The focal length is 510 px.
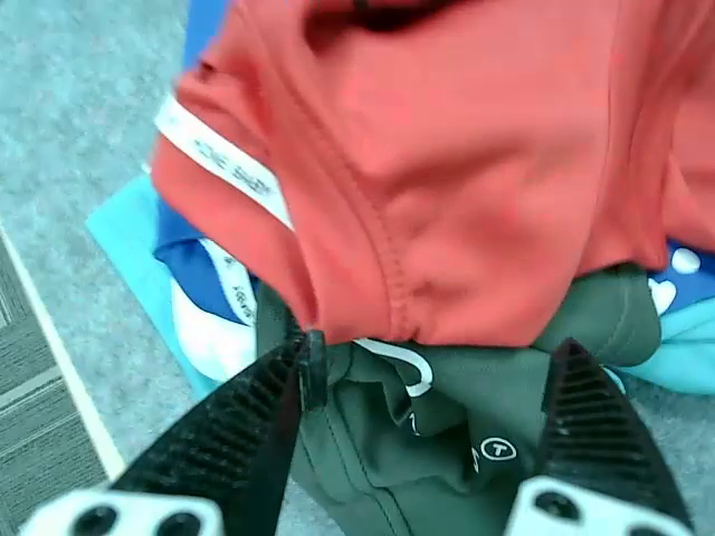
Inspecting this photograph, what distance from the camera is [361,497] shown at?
0.202m

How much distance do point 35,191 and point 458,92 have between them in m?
0.218

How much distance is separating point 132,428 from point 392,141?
18.7 cm

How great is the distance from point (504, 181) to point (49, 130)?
9.01 inches

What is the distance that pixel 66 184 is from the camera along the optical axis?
0.256 meters

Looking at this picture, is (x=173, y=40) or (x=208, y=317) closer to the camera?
(x=208, y=317)

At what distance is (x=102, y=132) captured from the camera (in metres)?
0.255

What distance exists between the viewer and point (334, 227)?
15.0cm

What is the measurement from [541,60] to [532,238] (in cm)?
5.5

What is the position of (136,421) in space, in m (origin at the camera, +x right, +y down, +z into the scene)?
(-0.099, 0.075, 0.242)

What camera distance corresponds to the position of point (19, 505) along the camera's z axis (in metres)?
1.107

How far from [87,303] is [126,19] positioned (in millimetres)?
145

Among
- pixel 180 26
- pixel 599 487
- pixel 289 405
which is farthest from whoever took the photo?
pixel 180 26

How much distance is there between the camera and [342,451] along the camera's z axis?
199 mm

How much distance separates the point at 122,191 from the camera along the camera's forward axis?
0.245m

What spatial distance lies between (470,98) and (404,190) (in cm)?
3.5

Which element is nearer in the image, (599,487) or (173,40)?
(599,487)

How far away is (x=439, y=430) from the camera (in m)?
0.195

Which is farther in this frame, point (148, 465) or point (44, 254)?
point (44, 254)

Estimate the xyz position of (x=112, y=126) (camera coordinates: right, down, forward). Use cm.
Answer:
(-11.6, -6.9, 25.5)

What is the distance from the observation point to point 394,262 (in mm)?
152

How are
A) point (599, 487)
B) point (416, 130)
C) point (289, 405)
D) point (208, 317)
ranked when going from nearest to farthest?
point (599, 487) < point (289, 405) < point (416, 130) < point (208, 317)

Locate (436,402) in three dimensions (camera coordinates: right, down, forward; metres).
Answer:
(0.033, 0.051, 0.186)
